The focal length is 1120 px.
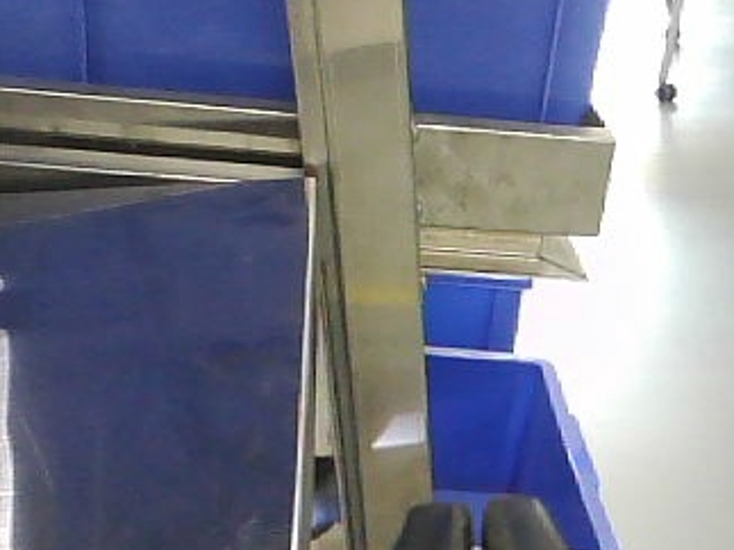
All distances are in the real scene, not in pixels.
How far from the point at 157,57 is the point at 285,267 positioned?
24.1cm

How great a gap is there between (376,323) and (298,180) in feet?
0.342

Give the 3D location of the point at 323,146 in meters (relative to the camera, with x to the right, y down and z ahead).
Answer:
(-0.024, -0.073, 0.644)

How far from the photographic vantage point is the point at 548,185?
2.328ft

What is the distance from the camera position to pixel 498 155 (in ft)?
2.302

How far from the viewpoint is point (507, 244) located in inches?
29.75

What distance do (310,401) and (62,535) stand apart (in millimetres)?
108

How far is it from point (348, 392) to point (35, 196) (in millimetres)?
216

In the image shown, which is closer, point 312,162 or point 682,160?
point 312,162

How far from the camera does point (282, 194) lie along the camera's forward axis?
62.7 cm

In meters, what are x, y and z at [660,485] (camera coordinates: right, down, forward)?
(0.423, 0.305, 1.589)

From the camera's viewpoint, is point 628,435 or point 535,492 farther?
point 628,435

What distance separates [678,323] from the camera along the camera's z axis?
79.28 inches

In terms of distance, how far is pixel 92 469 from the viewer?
1.306ft

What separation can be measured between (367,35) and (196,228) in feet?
0.457

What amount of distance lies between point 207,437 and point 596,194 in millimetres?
381

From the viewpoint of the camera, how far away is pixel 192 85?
28.54 inches

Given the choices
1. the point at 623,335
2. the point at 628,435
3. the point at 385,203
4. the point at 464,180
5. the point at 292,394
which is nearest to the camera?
the point at 292,394

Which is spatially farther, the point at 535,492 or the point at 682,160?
the point at 682,160

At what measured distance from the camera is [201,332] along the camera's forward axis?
1.589 feet

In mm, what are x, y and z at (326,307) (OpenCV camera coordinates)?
(-24, 20, 679)

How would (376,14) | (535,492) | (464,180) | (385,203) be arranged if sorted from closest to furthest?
1. (376,14)
2. (385,203)
3. (464,180)
4. (535,492)

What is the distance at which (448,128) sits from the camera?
2.287 feet
